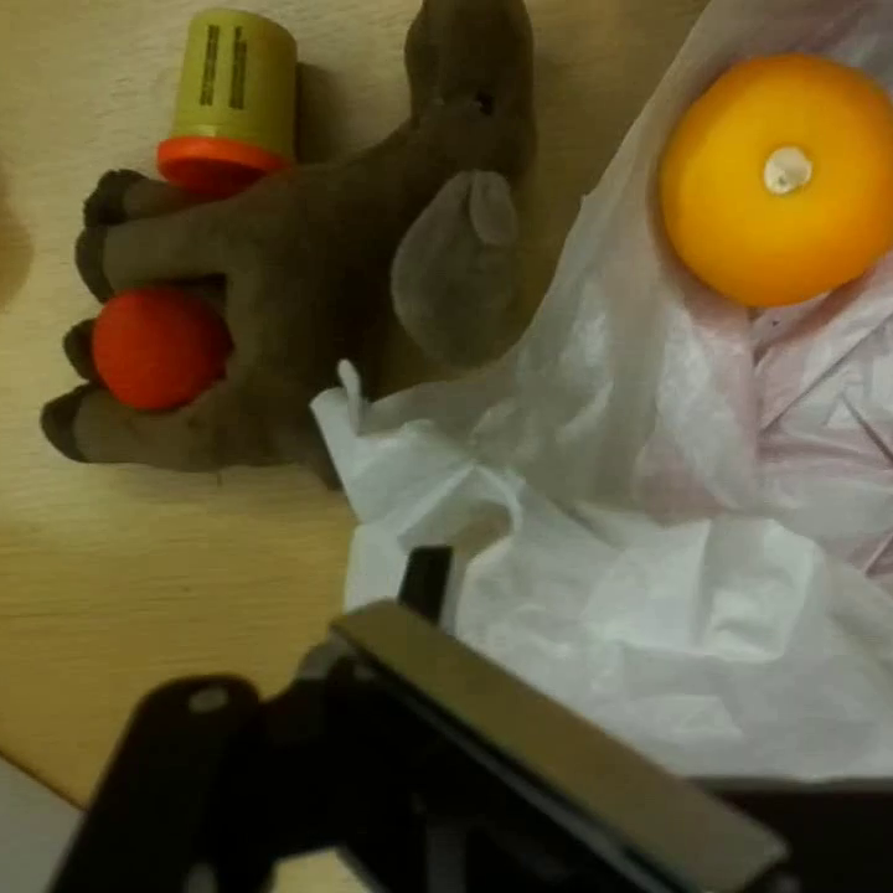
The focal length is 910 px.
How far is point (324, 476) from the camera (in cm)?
33.1
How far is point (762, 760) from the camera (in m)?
0.298
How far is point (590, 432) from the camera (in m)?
0.303
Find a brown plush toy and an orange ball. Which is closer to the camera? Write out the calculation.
Brown plush toy: pixel (297, 243), depth: about 29.2 cm
Orange ball: pixel (788, 153), depth: about 26.3 cm
Comparison: 26.3 < 29.2
Closer to the camera: orange ball
